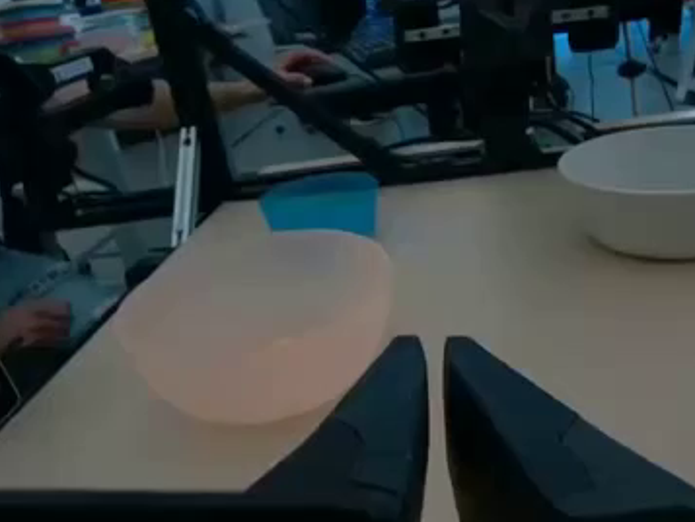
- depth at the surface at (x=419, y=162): 29in
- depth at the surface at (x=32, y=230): 32in
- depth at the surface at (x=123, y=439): 15in
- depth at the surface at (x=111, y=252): 32in
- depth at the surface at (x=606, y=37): 21in
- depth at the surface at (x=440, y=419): 14in
